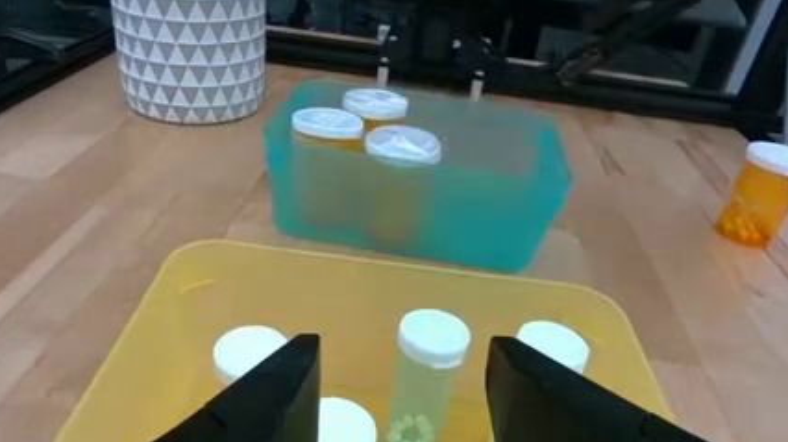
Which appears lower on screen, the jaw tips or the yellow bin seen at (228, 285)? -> the jaw tips
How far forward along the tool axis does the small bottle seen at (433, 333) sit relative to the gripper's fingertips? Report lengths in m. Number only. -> 0.11
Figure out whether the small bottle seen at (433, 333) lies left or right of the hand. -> right
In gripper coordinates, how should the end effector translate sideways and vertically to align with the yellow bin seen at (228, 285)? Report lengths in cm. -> left 6, then down 4
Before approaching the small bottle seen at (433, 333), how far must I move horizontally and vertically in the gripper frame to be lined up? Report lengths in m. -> right 0.02, then down 0.05
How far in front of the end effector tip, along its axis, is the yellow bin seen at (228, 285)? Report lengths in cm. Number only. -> 15
